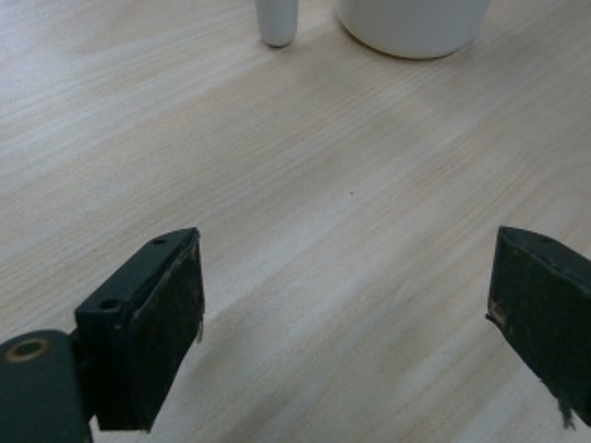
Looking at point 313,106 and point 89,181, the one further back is point 313,106.
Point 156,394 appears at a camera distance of 7 centimeters.
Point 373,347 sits 12 centimeters from the camera.
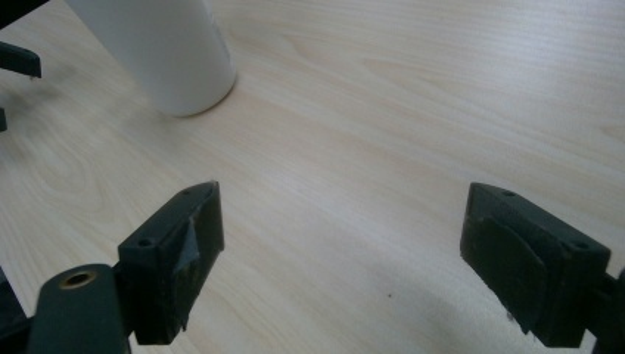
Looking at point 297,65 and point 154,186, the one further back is point 297,65.
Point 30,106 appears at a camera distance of 31 centimeters.
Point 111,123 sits 26 centimeters from the camera.
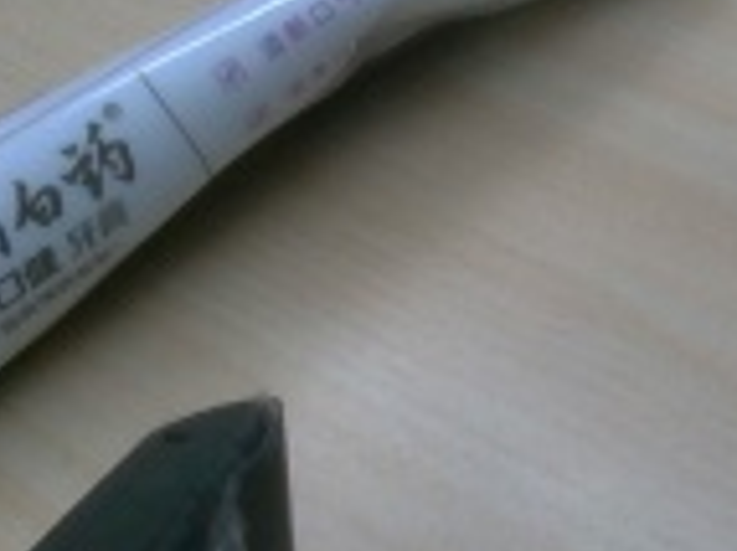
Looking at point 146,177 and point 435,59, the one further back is point 435,59.
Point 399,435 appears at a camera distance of 14 centimeters.
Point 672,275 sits 15 centimeters from the camera.
